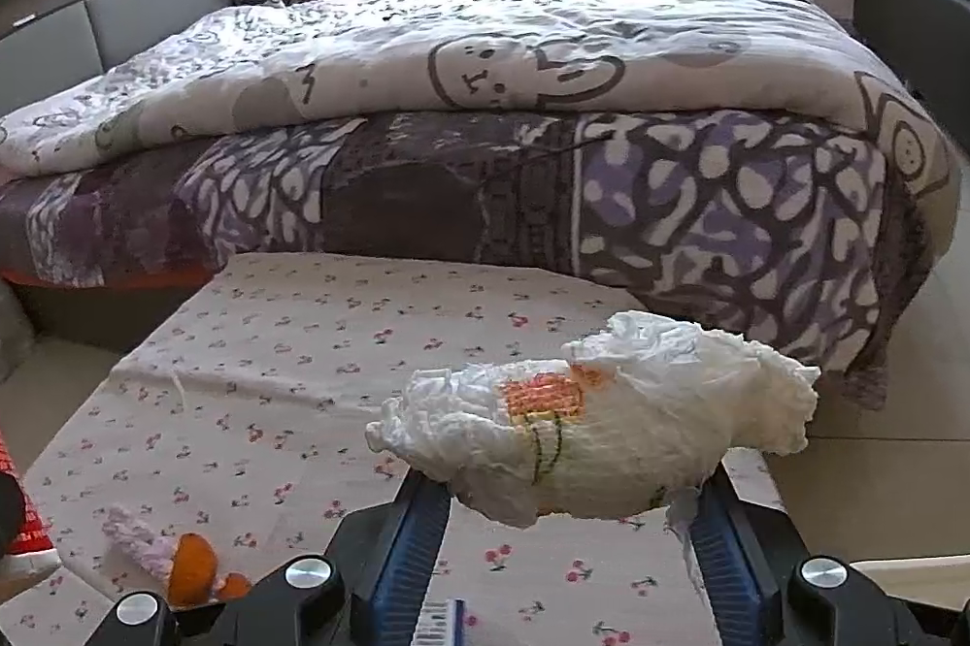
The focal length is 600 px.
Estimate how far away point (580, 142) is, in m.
0.50
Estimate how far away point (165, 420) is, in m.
0.40
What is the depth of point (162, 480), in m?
0.35
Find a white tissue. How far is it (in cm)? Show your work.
Pixel: (616, 425)
Edges: (574, 342), (625, 516)
Size in the image = sqrt((625 - 574)^2 + (516 - 342)^2) = 181 px
Physical size: about 3.2 cm
Distance from the camera = focal length * physical size / size in the image = 600 * 3.2 / 181 = 10.6 cm
